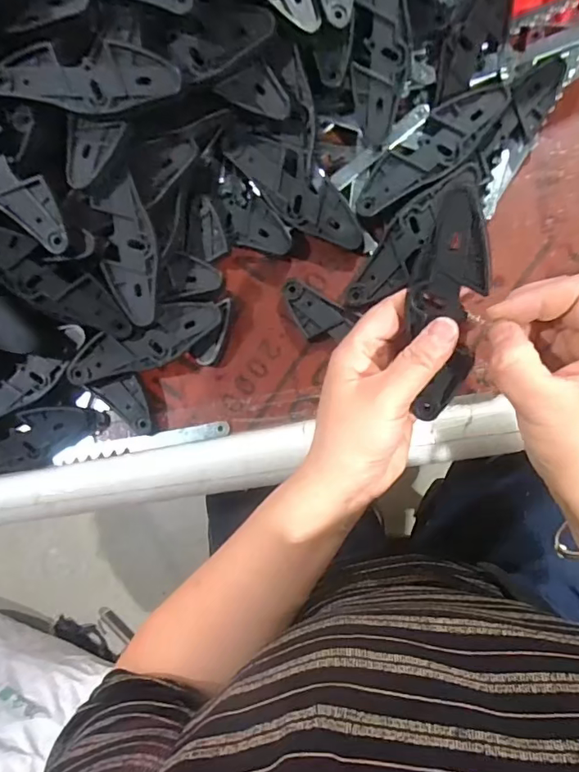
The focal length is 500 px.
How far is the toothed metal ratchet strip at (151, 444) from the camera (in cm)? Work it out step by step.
Edges: (53, 457), (229, 426)
Actual span ≈ 14.7 cm
Span in pixels = √((229 − 53)² + (457 − 426)²) = 179 px
Distance from the camera = focal length × actual span / span in pixels = 500 × 14.7 / 179 = 41.1 cm
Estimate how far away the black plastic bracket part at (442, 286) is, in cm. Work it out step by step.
Edges: (470, 187), (419, 420)
Actual span ≈ 13.1 cm
Span in pixels = √((470 − 419)² + (420 − 187)²) = 239 px
Distance from the camera = focal length × actual span / span in pixels = 500 × 13.1 / 239 = 27.4 cm
